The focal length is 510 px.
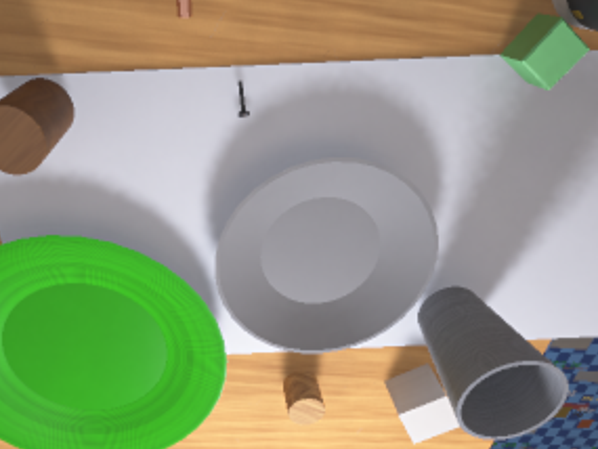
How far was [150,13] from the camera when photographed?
309 mm

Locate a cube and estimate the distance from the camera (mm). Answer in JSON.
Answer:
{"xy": [544, 51], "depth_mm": 331}

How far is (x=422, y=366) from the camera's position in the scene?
1.512 feet

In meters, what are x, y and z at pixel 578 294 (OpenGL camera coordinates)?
(0.221, -0.062, -0.450)

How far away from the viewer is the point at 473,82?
360 millimetres

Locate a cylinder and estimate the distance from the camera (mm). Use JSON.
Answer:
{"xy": [24, 126], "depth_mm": 251}

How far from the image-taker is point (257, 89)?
33.6cm

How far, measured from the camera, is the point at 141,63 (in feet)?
1.046

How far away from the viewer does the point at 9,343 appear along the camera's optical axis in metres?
0.376

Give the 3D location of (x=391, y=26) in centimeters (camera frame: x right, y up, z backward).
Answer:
(5.1, 11.4, -33.8)

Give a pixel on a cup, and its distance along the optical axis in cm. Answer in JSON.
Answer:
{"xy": [481, 351], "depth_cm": 34.7}

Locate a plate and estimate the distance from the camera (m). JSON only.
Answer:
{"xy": [326, 254], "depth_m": 0.391}

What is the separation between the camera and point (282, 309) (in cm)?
40.0

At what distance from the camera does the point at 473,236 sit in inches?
16.12
